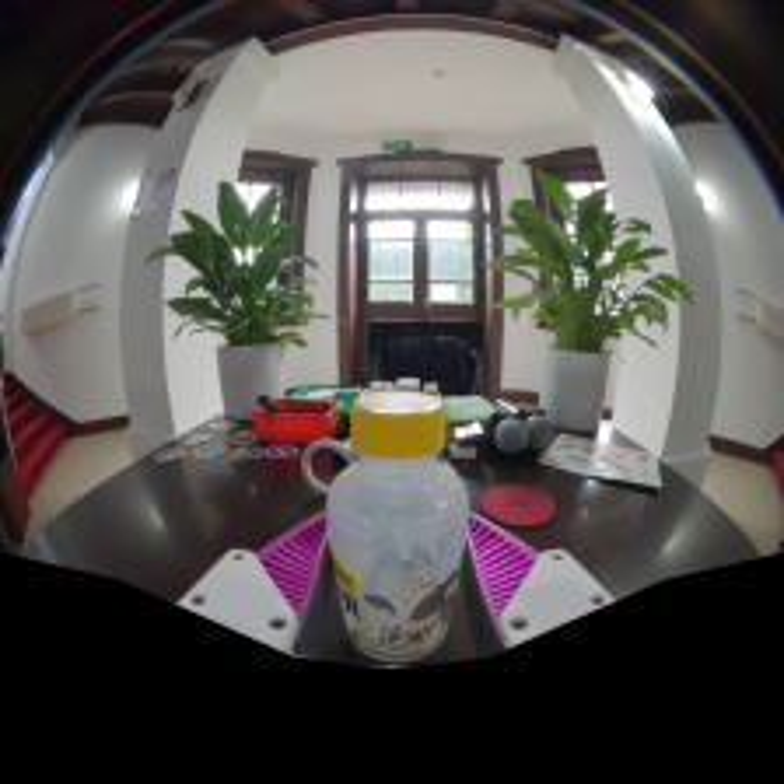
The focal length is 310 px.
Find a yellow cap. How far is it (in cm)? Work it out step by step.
Pixel: (400, 425)
Endpoints: (351, 421), (446, 421)
Span in the image = 446 - 351 = 95 px
True span ~ 3.2 cm
Distance = focal length * true span / span in the image = 310 * 3.2 / 95 = 10.4 cm
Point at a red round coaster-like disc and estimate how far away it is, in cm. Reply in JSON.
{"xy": [519, 505], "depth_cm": 31.4}
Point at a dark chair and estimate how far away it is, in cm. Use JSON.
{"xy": [425, 355], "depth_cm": 102.5}
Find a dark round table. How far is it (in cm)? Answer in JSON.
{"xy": [159, 519], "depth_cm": 24.8}
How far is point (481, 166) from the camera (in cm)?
280.8
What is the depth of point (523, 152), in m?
2.58
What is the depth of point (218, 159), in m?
1.02
